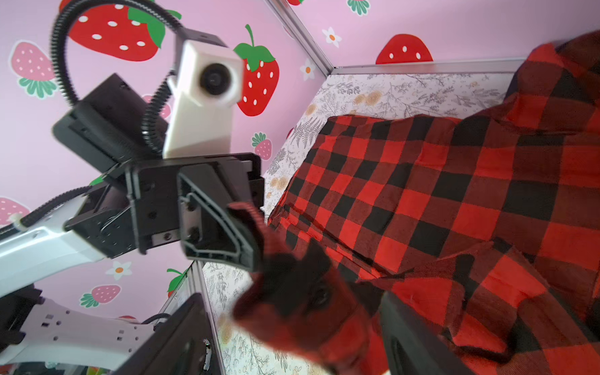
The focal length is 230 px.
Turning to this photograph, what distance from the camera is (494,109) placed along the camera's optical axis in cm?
31.6

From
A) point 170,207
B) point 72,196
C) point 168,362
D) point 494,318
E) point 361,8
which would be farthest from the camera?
point 361,8

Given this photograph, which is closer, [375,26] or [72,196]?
[72,196]

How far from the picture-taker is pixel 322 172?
1.724 ft

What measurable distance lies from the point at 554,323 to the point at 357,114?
441mm

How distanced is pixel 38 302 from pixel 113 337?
11.0cm

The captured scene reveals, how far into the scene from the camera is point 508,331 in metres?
0.240

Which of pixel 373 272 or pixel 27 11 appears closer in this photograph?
pixel 373 272

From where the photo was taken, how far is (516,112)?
11.98 inches

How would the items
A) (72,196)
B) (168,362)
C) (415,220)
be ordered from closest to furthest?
(168,362) < (72,196) < (415,220)

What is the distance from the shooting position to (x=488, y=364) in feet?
0.733

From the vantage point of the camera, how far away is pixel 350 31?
555 mm

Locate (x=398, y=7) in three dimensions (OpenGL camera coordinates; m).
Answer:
(0.188, 0.322, -0.425)

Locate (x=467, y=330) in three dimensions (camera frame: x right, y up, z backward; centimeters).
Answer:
(16.8, -13.4, -24.0)

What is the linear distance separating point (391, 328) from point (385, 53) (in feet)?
1.976

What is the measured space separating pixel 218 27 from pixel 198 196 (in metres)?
0.607

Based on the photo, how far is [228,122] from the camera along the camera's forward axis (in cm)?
15.3

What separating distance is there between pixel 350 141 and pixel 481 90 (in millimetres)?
228

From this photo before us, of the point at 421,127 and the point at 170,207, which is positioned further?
the point at 421,127

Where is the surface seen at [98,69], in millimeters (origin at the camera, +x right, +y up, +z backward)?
(-449, 246, -477)

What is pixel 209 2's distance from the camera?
538 mm

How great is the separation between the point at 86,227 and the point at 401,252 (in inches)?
14.88

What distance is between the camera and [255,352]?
1.476 feet
